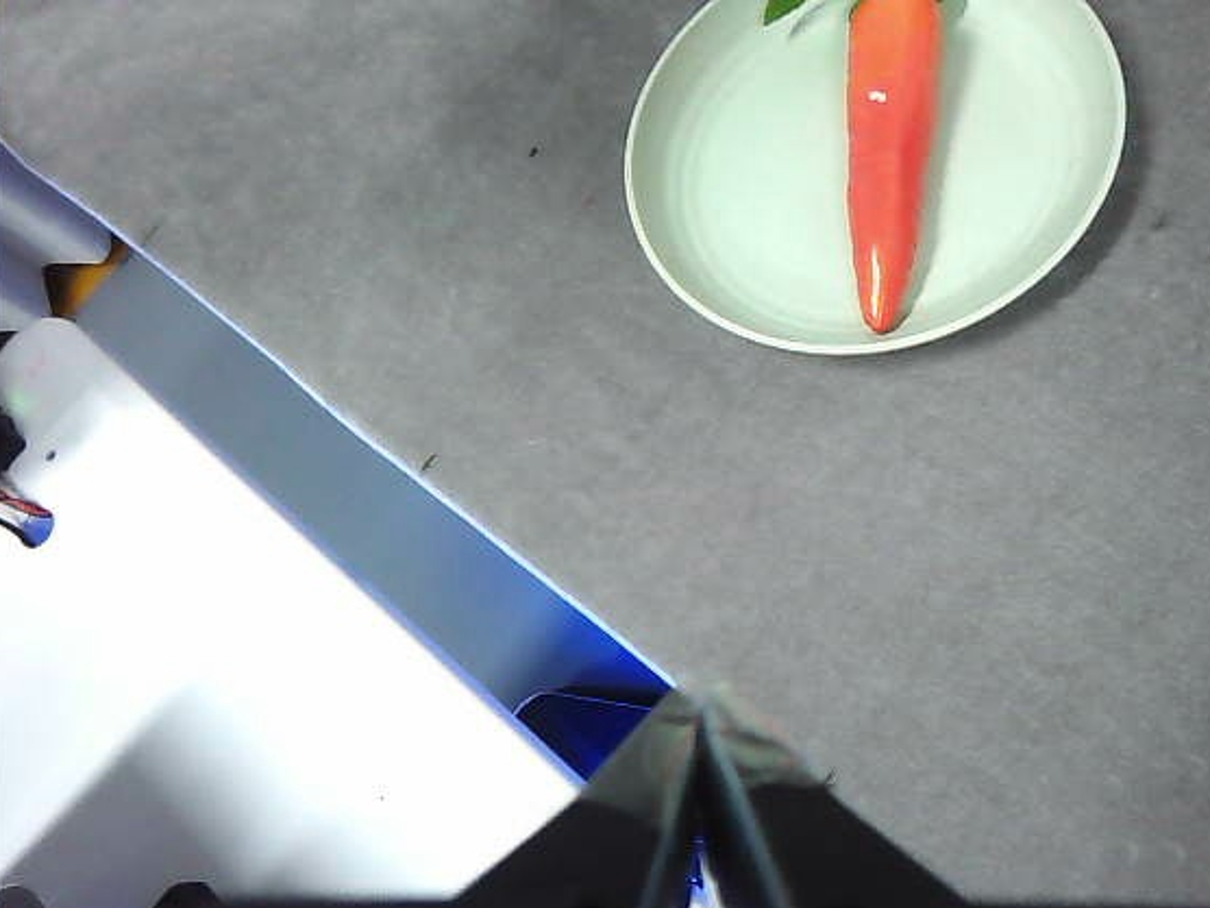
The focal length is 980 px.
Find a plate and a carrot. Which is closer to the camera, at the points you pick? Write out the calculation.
Plate: at (741, 186), depth ≈ 42.5 cm
Carrot: at (889, 151), depth ≈ 38.0 cm
Comparison: 38.0 < 42.5
Closer: carrot
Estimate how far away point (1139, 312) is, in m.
0.372
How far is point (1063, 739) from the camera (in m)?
0.335
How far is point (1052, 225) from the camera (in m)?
0.375
